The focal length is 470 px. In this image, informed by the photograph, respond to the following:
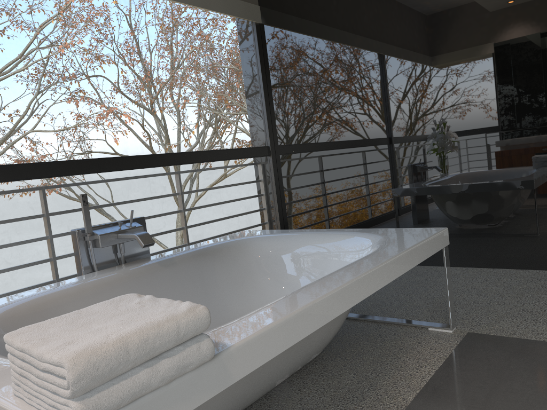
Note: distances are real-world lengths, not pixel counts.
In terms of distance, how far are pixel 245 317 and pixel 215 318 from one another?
1.20m

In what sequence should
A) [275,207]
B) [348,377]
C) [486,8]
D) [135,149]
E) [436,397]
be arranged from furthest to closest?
1. [135,149]
2. [275,207]
3. [486,8]
4. [348,377]
5. [436,397]

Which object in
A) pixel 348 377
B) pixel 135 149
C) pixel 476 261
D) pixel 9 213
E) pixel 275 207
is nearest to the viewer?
pixel 348 377

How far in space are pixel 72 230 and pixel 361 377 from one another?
58.7 inches

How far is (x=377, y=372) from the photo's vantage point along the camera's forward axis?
1.97m

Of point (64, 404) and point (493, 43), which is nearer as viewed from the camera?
point (64, 404)

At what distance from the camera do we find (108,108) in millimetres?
15690

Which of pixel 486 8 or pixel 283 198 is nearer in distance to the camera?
pixel 486 8

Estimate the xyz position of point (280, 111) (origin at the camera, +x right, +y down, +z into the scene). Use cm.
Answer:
(6, -80, 427)

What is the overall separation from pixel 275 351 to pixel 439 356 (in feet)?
3.73

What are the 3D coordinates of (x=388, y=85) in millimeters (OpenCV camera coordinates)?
(878, -875, 3613)

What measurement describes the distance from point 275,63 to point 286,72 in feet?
0.46

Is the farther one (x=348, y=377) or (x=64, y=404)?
(x=348, y=377)

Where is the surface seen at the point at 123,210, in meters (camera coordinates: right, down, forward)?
(-1.43, 0.10, 4.49)

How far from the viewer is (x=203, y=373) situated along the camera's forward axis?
3.35 feet

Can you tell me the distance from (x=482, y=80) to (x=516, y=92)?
0.23m

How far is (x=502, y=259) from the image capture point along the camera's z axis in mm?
3282

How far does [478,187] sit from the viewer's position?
331cm

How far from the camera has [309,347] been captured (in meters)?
1.87

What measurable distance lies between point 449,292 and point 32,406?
74.8 inches

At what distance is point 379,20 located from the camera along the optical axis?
3592 millimetres

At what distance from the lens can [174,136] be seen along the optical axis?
5.16m

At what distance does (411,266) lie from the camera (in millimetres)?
1927
